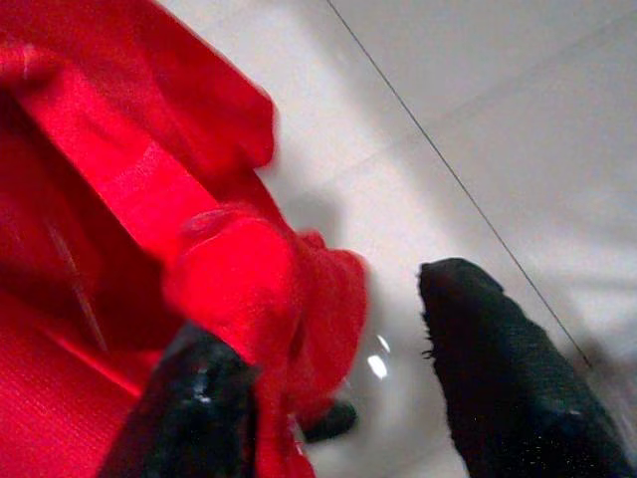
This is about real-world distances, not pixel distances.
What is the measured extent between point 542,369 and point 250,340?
0.152 feet

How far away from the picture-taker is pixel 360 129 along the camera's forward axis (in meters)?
0.90

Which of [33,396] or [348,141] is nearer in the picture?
[33,396]

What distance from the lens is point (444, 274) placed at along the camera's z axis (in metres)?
0.09

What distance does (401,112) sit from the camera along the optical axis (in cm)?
88.8

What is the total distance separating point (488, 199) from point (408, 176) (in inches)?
6.55

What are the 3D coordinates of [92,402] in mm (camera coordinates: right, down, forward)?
(-49, 36, 87)

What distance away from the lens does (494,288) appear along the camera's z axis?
0.269 ft

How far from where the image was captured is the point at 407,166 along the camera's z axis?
2.818 ft

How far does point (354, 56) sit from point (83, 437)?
981 mm

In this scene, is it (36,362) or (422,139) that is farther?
(422,139)

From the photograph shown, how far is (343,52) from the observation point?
3.110ft

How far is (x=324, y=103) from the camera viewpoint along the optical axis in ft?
3.04

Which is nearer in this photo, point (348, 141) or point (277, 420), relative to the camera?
point (277, 420)

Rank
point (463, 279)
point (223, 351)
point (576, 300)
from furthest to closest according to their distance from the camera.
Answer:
point (576, 300), point (463, 279), point (223, 351)

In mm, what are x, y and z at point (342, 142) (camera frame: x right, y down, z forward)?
(55, -202, 895)

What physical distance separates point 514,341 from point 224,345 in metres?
0.05

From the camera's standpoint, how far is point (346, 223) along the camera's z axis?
33.54 inches

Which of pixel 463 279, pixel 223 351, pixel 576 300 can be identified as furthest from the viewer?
pixel 576 300

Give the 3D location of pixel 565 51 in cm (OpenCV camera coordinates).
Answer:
(53.3, -39.3, 86.3)

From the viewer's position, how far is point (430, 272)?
94 mm

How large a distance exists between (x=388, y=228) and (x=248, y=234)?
2.543 feet
